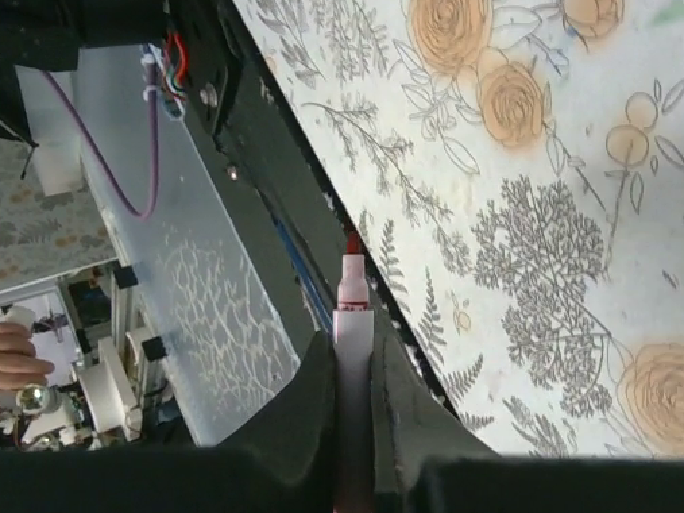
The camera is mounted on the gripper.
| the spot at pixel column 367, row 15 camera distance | 23.8 centimeters |
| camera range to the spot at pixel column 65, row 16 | 34.5 centimeters |
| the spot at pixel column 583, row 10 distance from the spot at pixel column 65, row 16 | 30.1 centimeters |
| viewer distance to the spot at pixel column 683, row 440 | 16.8 centimeters |
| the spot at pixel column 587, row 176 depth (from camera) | 17.2 centimeters |
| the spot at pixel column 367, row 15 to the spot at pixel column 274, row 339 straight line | 24.3 centimeters |
